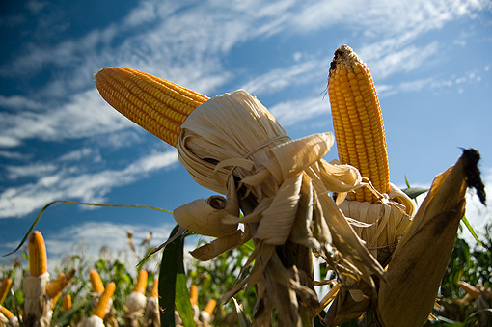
How far does the camera sit from the yellow corn cob at pixel [357, 121]?
=> Approximately 45.8 centimeters
So how far away from us is the surface at [169, 100] in this picture?
=> Approximately 41.4 centimeters
distance from camera to the surface at [335, 95]?
=> Approximately 45.7 centimeters
